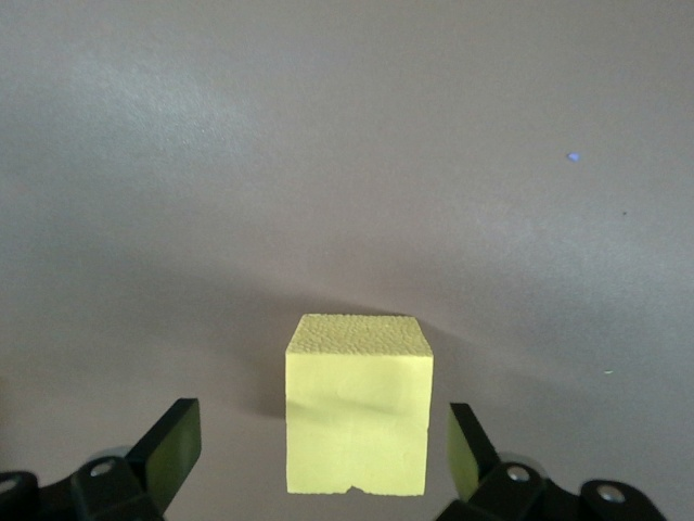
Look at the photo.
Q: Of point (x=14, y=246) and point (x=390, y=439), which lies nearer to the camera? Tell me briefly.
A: Should be point (x=390, y=439).
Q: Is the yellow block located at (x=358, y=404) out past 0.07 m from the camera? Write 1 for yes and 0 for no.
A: 1
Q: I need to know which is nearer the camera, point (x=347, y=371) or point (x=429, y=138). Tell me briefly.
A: Pretty sure it's point (x=347, y=371).
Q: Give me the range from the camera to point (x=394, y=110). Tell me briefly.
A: Somewhere near 0.209 m.
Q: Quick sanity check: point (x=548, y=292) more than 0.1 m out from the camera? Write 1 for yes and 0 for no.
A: 1
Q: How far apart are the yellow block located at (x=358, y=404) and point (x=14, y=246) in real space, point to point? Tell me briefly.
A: Roughly 0.202 m in a straight line.
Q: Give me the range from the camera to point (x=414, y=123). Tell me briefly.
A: Maybe 0.210 m.
